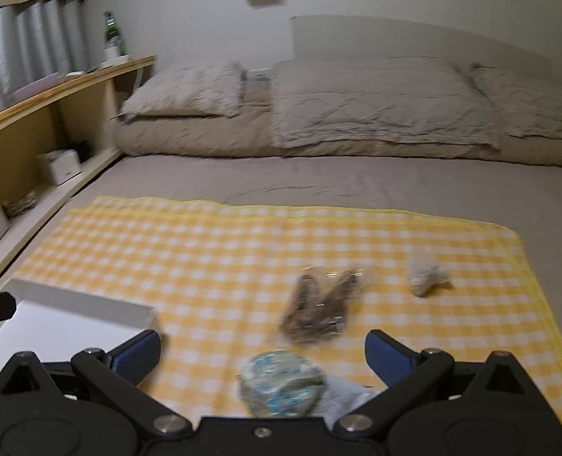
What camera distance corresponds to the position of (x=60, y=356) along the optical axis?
34.2 centimetres

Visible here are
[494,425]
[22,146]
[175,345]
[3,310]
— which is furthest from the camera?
[22,146]

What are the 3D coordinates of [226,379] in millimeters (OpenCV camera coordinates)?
(-64, 178, 341)

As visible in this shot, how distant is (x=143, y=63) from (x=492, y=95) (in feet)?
4.228

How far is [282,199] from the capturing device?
686mm

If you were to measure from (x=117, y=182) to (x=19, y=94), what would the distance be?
0.406 m

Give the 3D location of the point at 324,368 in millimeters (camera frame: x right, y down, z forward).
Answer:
(53, 164, 347)

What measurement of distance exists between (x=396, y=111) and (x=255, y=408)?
33.29 inches

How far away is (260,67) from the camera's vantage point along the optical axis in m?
1.118

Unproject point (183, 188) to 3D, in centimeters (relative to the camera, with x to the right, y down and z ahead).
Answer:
(-23.6, -10.0, 74.9)

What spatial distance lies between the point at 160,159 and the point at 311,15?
75.7 centimetres

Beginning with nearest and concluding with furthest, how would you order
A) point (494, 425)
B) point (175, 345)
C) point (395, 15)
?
point (494, 425), point (175, 345), point (395, 15)

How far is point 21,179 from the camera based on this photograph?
73.5cm

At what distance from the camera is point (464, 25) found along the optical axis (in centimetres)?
89.8

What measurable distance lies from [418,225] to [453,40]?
3.050 ft

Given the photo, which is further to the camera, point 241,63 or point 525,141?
point 241,63

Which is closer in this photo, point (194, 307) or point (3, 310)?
point (3, 310)

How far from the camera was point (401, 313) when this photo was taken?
0.405 m

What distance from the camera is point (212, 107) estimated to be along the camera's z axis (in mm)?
902

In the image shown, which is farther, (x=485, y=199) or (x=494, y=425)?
(x=485, y=199)

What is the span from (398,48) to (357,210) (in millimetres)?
816

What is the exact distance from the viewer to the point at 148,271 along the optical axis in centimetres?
50.8

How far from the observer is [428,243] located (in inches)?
20.63
